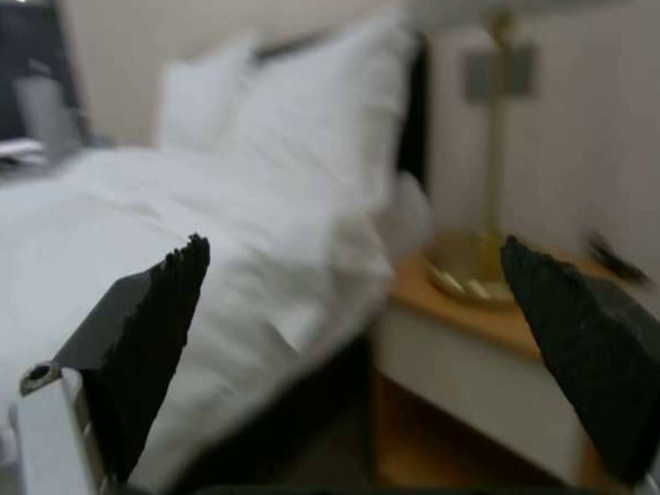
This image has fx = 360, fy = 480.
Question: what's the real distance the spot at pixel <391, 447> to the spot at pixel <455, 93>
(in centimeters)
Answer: 66.8 cm

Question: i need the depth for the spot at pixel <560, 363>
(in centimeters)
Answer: 9.7 cm

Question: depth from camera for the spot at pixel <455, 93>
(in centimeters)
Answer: 90.8 cm

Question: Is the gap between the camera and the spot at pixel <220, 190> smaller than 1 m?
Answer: yes

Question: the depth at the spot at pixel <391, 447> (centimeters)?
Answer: 84.1 cm

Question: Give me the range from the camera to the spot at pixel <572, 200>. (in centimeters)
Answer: 77.8 cm

